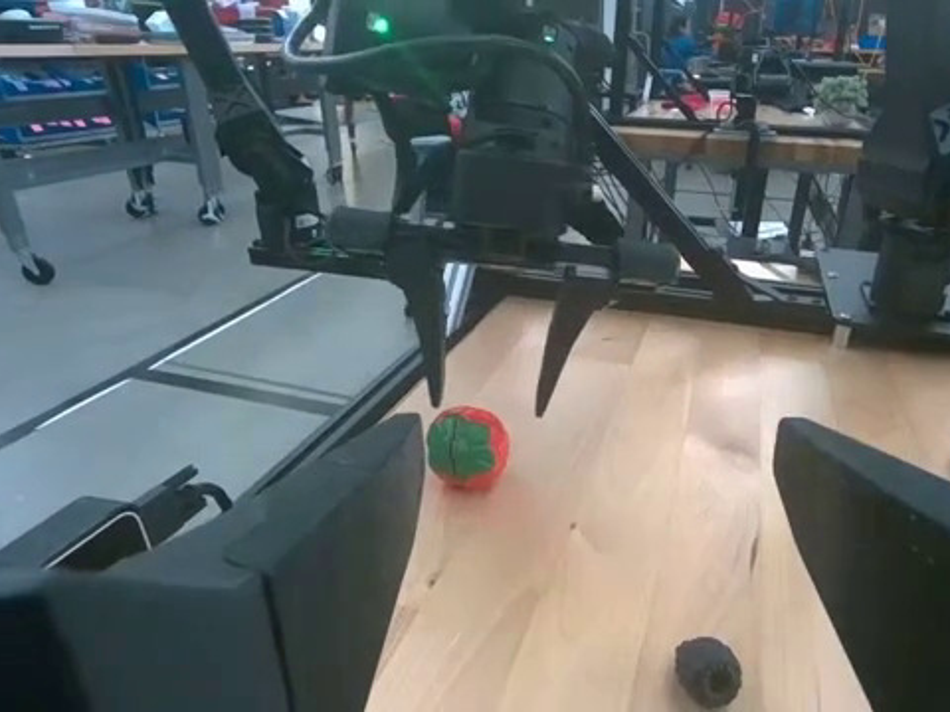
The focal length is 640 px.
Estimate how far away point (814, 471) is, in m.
0.09
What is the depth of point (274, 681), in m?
0.06
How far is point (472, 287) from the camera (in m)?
0.59
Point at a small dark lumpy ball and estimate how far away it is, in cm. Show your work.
Pixel: (707, 665)
Edges: (675, 672), (741, 672)
Span in the image = 741 - 675 = 66 px
Real span ~ 2.3 cm
Depth = focal length * real span / span in the image = 640 * 2.3 / 66 = 22.3 cm
